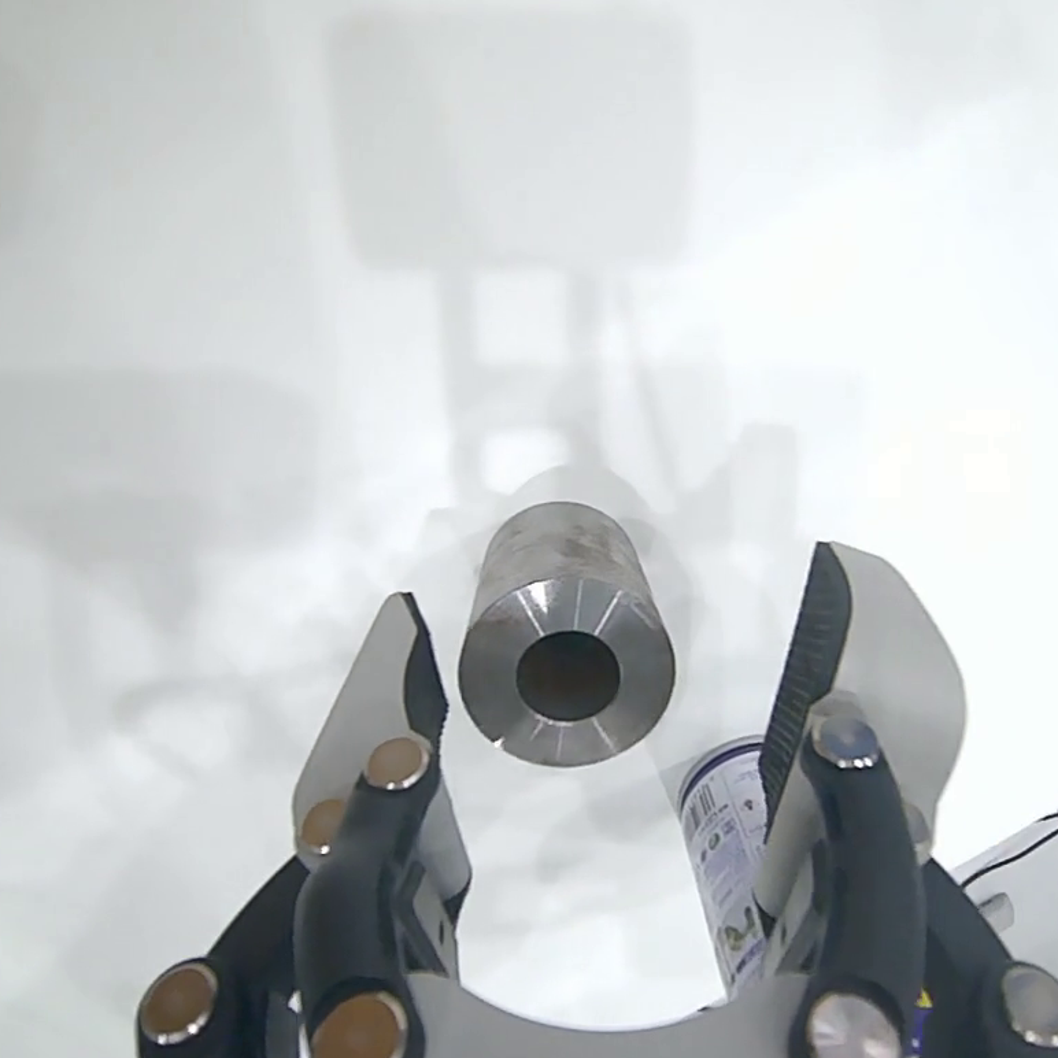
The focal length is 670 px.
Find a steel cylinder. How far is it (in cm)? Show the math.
Location: (566, 670)
Edges: (471, 612), (675, 661)
Span in the image = √((675 - 471)² + (661 - 612)²) = 210 px
Real span ≈ 3.6 cm
Depth = focal length · real span / span in the image = 670 · 3.6 / 210 = 11.5 cm
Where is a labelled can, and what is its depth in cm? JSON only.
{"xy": [720, 820], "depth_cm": 16.9}
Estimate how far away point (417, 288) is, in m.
0.136
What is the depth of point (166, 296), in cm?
13.2
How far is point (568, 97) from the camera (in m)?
0.125
